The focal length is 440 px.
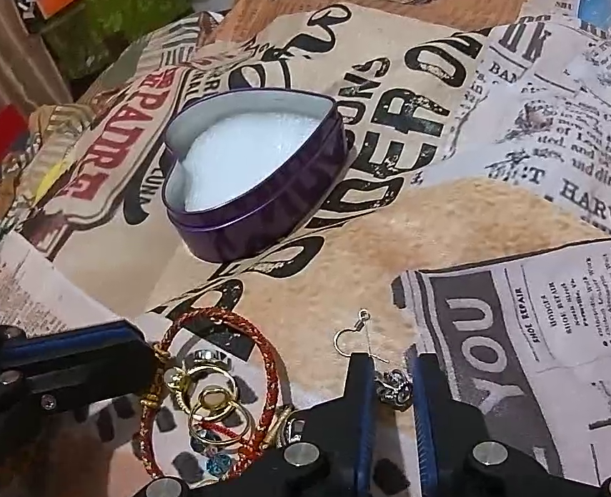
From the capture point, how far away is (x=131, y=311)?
0.20 m

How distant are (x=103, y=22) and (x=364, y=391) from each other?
1.60 meters

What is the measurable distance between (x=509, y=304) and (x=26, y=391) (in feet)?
0.52

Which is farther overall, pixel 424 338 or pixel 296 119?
pixel 296 119

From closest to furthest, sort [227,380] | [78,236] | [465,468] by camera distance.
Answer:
[465,468] < [227,380] < [78,236]

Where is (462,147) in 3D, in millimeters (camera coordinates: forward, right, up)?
(219, 82, 54)

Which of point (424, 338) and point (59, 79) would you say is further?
point (59, 79)

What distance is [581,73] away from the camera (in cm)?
25.7

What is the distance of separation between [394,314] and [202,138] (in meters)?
0.17

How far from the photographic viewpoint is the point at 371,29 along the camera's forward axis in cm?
32.1

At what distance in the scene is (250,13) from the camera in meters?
0.48

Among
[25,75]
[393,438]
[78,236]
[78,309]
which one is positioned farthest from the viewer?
[25,75]

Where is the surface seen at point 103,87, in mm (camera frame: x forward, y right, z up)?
(1011, -537, 409)

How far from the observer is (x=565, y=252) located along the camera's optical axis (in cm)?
14.9

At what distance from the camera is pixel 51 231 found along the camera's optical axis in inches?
9.67

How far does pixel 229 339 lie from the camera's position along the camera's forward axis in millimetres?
147

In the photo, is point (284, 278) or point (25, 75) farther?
point (25, 75)

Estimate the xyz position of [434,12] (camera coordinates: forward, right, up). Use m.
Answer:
(0.373, 0.116, 0.231)

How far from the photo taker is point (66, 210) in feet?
0.83

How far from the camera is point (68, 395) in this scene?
0.11 m

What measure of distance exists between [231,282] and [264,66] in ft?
0.61

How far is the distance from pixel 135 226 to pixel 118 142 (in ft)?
0.29

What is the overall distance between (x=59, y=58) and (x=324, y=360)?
73.58 inches
